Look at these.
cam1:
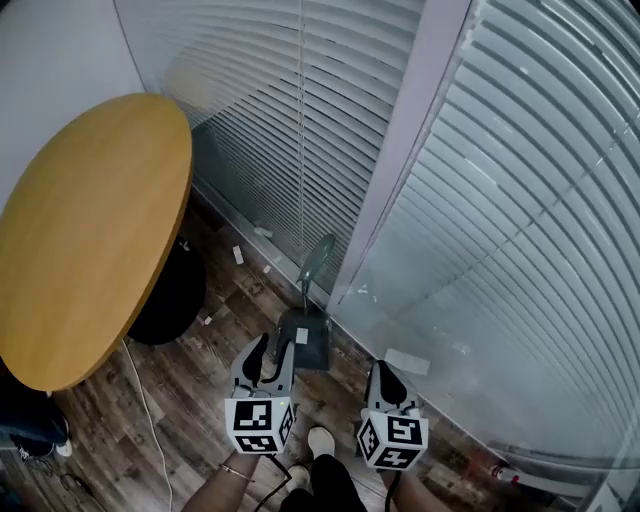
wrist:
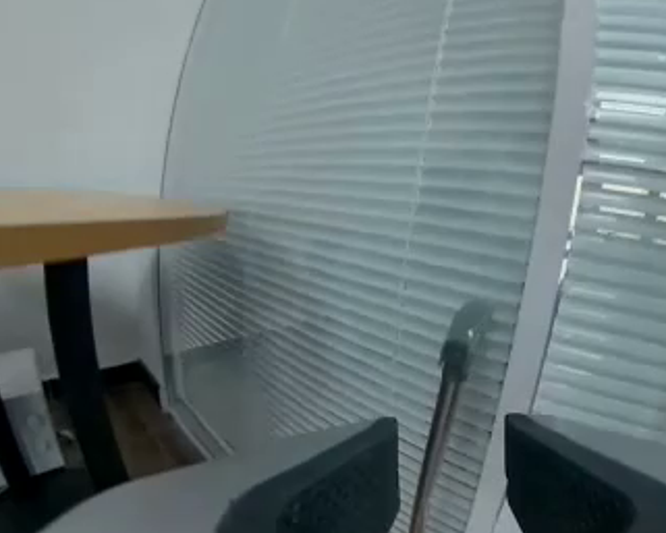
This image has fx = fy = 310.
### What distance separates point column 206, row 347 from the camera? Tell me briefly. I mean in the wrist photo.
74.1 cm, roughly.

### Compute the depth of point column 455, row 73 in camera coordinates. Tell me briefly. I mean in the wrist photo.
Somewhere near 30.5 cm.

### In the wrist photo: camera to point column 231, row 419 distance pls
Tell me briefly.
Estimated at 70.4 cm.

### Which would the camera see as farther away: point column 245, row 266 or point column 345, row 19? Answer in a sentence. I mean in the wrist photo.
Point column 245, row 266 sits farther back.

